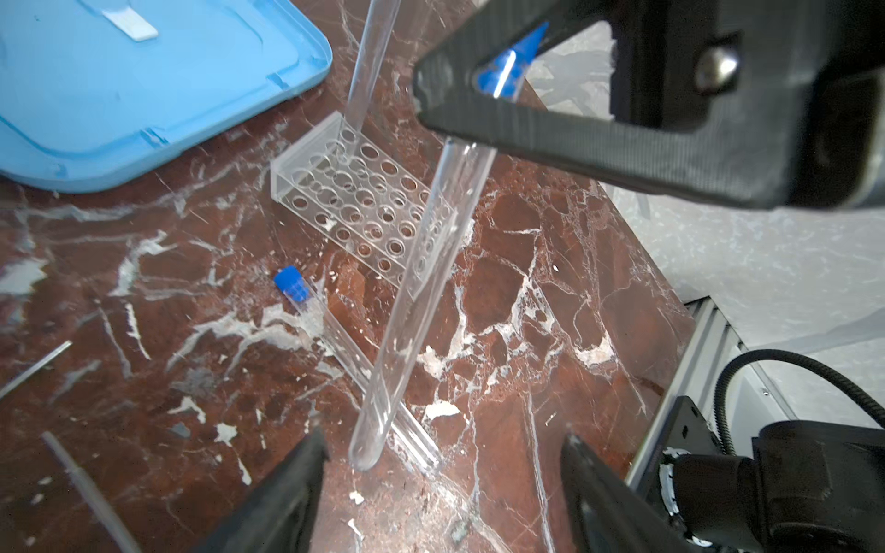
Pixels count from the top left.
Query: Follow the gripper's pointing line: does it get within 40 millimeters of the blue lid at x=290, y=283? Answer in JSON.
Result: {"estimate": false}
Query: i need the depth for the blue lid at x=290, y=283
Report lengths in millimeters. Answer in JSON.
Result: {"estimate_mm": 204}
